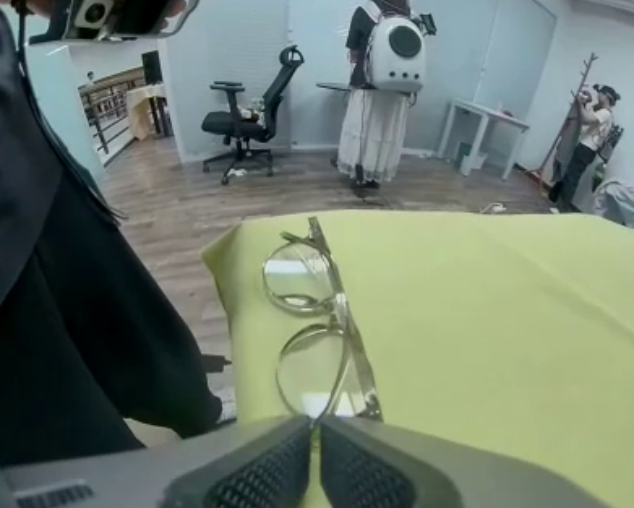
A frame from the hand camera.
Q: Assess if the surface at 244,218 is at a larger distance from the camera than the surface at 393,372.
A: Yes
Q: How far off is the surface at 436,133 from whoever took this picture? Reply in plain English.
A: 2.76 meters, roughly.
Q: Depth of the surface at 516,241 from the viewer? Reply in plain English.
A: That's 0.24 meters.
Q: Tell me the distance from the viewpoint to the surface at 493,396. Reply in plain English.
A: Roughly 0.12 meters.
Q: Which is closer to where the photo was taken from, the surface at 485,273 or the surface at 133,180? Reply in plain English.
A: The surface at 485,273 is nearer.
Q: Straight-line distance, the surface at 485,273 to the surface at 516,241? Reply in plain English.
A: Looks like 0.10 meters.
